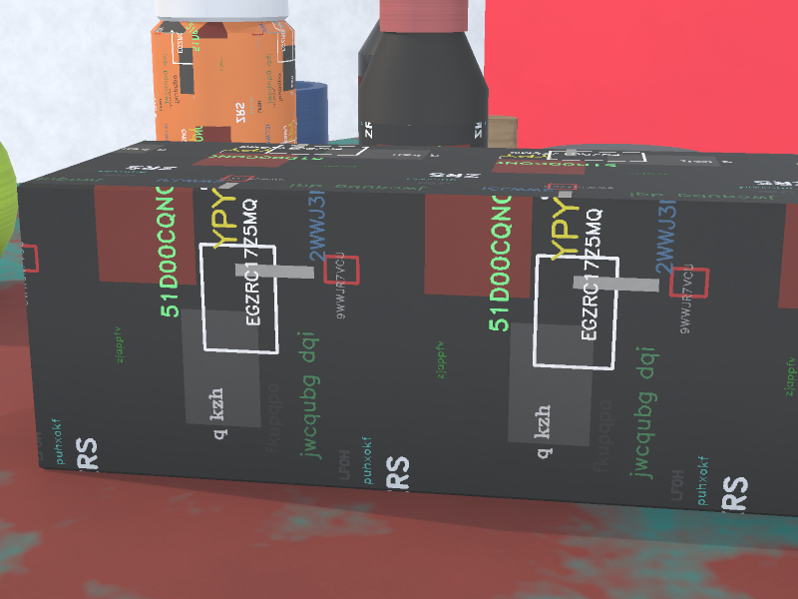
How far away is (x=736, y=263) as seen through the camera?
24.1 cm

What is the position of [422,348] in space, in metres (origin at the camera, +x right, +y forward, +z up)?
(0.005, 0.256, -0.010)

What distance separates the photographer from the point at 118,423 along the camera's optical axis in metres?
0.271

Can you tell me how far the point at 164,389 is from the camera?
10.53 inches

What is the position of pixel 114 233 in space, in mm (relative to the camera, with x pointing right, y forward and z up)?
(-61, 260, 14)

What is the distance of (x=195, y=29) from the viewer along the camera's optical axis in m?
0.574

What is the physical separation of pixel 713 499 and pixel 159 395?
12.2 centimetres

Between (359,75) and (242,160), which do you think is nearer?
(242,160)

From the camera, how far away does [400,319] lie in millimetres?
255

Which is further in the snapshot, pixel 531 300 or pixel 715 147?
pixel 715 147

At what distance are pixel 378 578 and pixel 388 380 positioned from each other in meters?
0.047

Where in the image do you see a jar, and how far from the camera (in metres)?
(224,71), 0.576 metres

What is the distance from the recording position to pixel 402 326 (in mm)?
255

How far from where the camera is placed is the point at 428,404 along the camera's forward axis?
259 mm

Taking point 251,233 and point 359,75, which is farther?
point 359,75

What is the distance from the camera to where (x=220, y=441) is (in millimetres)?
269

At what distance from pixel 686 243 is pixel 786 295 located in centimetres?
2.2
